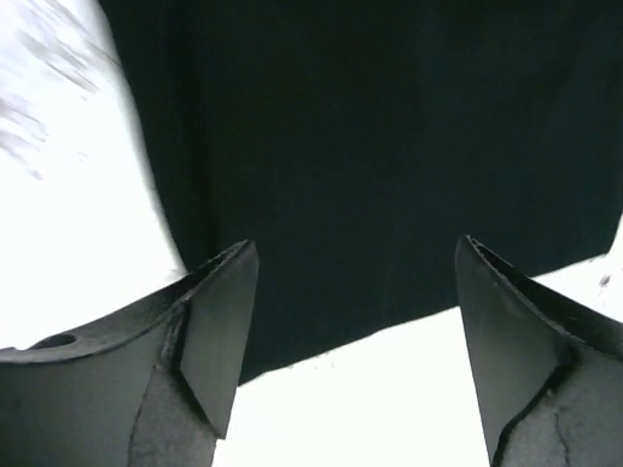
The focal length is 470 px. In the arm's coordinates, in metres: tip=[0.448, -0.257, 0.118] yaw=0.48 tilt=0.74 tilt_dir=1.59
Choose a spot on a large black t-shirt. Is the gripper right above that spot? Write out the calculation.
Large black t-shirt: pixel (372, 82)
Where the gripper would land: (280, 188)
Error right in the picture ≈ 0.049 m
Error up in the picture ≈ 0.052 m
Picture right, in the arm's axes = (cos(yaw), sin(yaw)) = (cos(0.48), sin(0.48)) = (0.887, 0.462)
Picture up, in the arm's axes = (-sin(yaw), cos(yaw)) = (-0.462, 0.887)
Move = error right × picture right + error up × picture up = 0.049 × (0.887, 0.462) + 0.052 × (-0.462, 0.887) = (0.019, 0.069) m
New position = tip + move = (0.448, -0.257) + (0.019, 0.069) = (0.467, -0.188) m
Distance to move = √(0.019² + 0.069²) = 0.072 m
Lined up (within 0.02 m)? 0.072 ≥ 0.02, so no
